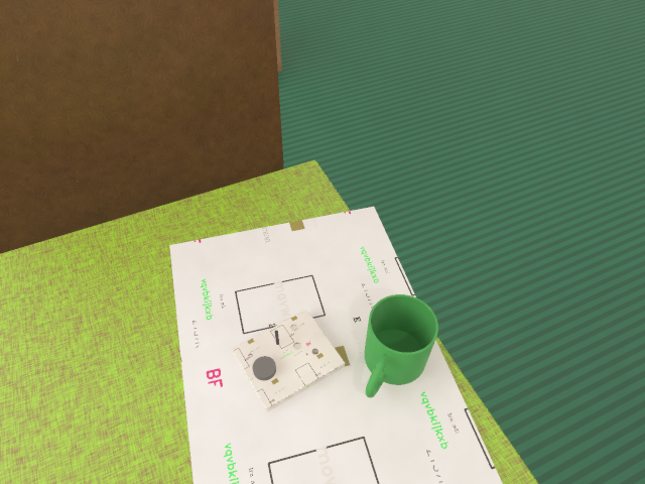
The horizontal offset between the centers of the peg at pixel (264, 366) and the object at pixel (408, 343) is 16 centimetres.
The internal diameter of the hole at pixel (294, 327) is 1 centimetre.
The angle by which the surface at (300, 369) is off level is 0 deg.
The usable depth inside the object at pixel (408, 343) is 7 centimetres.
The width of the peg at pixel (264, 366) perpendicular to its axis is 3 centimetres.
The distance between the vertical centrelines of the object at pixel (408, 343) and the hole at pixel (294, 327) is 13 centimetres.
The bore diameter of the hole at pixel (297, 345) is 1 centimetre.
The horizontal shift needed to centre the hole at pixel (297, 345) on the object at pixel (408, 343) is 12 centimetres.
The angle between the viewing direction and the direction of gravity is 40 deg.
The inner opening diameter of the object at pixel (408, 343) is 7 centimetres.
